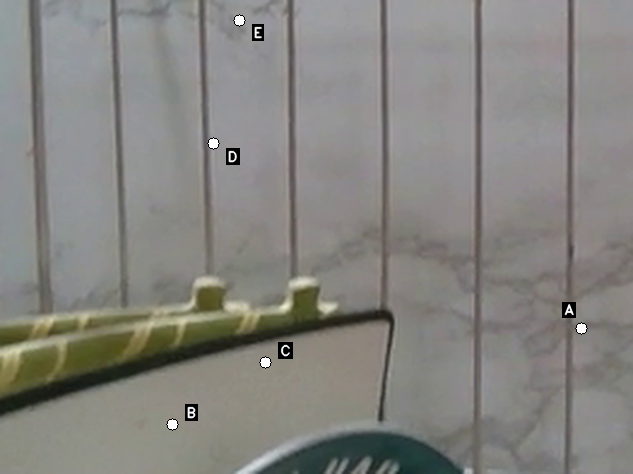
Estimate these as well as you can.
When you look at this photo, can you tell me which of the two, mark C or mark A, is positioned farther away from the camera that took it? Looks like mark A.
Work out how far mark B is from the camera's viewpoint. Maybe 25.7 cm.
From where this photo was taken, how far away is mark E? Maybe 33.7 cm.
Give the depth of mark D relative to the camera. Mark D sits about 34.7 cm away.
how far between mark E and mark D Roughly 4.4 cm.
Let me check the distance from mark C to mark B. It's about 3.1 cm.
